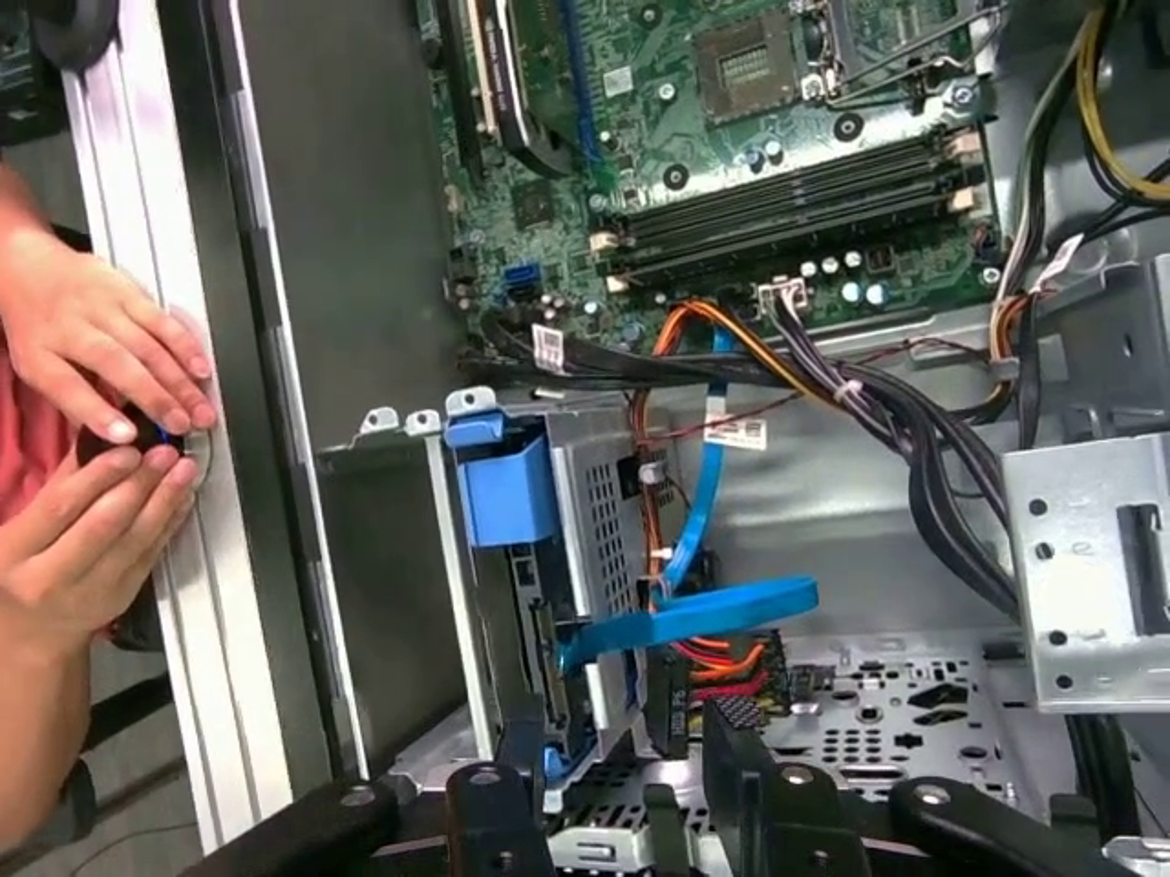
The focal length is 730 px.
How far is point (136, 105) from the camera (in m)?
0.482
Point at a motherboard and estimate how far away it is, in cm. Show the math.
Position in the image: (651, 154)
Edge pixels: (445, 175), (988, 175)
Size in pixels = 988 − 445 = 543 px
Physical size ≈ 24.9 cm
Depth = focal length × physical size ÷ size in pixels = 730 × 24.9 ÷ 543 = 33.5 cm
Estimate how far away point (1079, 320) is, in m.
0.200
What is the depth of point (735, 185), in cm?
31.7
